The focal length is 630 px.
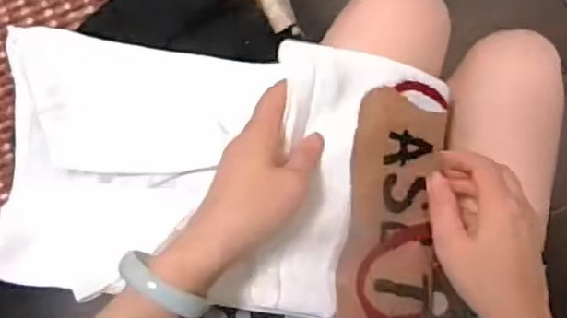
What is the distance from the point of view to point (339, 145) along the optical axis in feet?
1.494

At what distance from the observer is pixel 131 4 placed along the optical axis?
502mm

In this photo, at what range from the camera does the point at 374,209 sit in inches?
18.46

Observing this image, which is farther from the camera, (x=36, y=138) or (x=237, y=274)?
(x=36, y=138)

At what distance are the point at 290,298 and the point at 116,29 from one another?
24.8 centimetres

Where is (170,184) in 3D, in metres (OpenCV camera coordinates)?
(-0.088, 0.020, 0.495)

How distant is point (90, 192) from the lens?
1.625 feet

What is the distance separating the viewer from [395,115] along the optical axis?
483 mm

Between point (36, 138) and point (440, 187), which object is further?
point (36, 138)

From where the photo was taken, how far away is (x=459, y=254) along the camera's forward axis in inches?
16.42

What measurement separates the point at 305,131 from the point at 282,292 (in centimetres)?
11.4

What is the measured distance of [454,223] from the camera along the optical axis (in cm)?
42.9

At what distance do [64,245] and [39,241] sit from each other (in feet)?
0.068

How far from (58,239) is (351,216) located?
22.3 cm

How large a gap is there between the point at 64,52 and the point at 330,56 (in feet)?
0.668

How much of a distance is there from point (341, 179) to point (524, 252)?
0.434ft

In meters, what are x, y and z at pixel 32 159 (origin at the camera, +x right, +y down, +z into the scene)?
(-0.195, 0.000, 0.499)

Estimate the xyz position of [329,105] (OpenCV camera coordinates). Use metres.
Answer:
(0.034, -0.039, 0.461)

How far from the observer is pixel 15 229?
1.610ft

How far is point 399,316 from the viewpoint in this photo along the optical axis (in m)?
0.477
